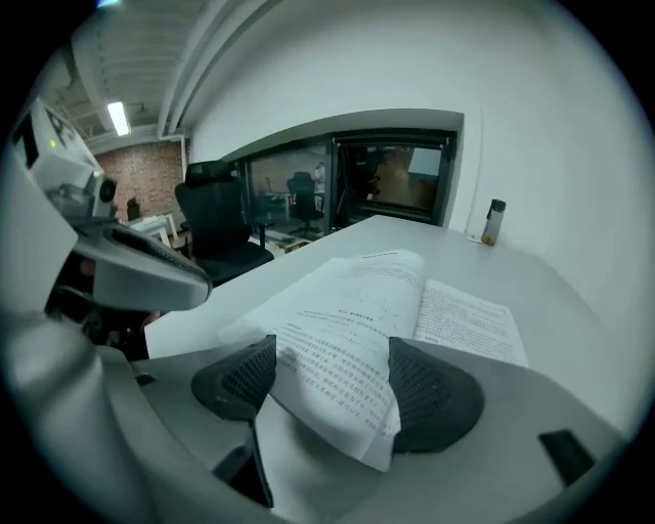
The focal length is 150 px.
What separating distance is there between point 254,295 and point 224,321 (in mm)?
60

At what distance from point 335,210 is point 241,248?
34.65 inches

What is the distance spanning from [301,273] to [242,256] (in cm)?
94.7

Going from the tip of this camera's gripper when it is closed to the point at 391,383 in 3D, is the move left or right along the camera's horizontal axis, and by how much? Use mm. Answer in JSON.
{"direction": "right", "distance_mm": 53}

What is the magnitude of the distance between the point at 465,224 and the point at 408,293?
0.786 metres

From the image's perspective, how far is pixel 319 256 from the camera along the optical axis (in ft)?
1.131

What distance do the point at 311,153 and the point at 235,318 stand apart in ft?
5.478

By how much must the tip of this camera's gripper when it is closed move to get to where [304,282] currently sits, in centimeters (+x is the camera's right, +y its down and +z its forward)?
(-3.5, -2.3, 13.7)

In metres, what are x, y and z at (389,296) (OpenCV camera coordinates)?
(0.062, 0.034, 0.158)

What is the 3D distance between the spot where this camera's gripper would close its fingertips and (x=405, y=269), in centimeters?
15.2

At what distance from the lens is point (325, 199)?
1.347 metres

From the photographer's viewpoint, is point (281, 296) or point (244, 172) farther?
point (244, 172)

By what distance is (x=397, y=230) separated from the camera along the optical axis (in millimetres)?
569

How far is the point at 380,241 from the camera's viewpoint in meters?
0.451

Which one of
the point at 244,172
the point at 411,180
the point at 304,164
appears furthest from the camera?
the point at 244,172

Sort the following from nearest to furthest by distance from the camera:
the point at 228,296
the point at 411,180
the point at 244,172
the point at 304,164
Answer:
the point at 228,296
the point at 411,180
the point at 304,164
the point at 244,172

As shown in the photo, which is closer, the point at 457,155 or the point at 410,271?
the point at 410,271

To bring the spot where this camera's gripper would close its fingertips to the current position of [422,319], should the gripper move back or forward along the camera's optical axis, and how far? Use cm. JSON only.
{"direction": "forward", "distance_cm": 6.4}

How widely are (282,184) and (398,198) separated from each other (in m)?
1.354

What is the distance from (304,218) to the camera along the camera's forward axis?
177.5 centimetres

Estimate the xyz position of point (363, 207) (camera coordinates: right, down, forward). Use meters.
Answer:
(0.314, -0.546, 1.417)

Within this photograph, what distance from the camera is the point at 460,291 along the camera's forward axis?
221mm

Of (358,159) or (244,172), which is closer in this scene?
(358,159)

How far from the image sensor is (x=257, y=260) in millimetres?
980

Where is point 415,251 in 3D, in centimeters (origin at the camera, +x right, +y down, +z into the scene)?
(22.7, -3.5, 38.8)

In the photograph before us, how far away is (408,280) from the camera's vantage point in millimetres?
184

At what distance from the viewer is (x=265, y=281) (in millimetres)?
250
